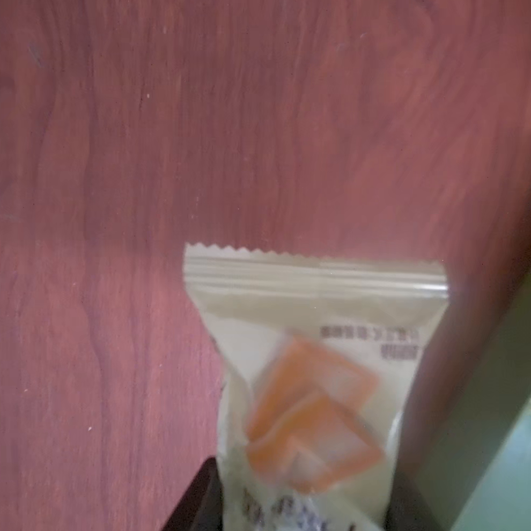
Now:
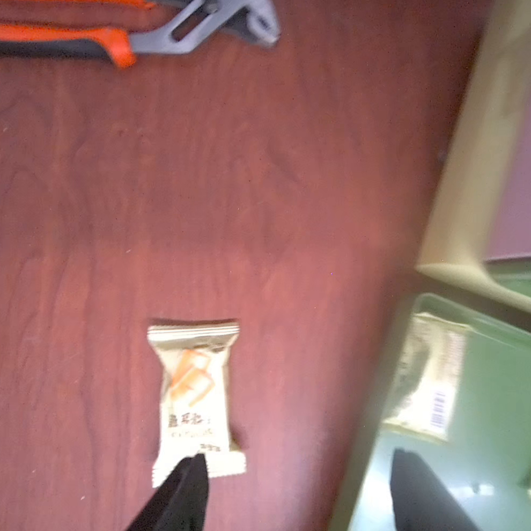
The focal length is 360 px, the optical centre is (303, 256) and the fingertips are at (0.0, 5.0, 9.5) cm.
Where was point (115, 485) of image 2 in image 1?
[131, 418]
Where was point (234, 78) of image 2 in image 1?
out of view
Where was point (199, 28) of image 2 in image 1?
out of view
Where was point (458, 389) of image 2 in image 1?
out of view
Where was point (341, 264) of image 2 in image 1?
[473, 156]
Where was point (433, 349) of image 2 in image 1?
out of view
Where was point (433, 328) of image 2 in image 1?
out of view
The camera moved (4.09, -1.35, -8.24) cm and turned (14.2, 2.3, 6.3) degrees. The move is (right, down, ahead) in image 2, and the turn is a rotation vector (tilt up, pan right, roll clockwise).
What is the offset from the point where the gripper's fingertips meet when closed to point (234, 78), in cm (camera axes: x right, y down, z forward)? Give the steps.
Match in image 1: out of view, so can't triangulate
Estimated depth ≈ 25.6 cm
Right of the camera ≈ -5.0 cm
Down from the camera ≈ -11.9 cm
Offset = (right, down, depth) − fingertips = (-5.0, -11.9, 25.6) − (0.0, 5.0, 9.5) = (-5.0, -16.9, 16.1) cm
Between the fingers? no
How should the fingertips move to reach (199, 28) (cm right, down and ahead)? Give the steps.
Match in image 1: out of view, so can't triangulate
Estimated depth ≈ 24.4 cm
Right of the camera ≈ -7.1 cm
Down from the camera ≈ -14.5 cm
Offset = (right, down, depth) − fingertips = (-7.1, -14.5, 24.4) − (0.0, 5.0, 9.5) = (-7.1, -19.5, 14.9) cm
Between the fingers? no
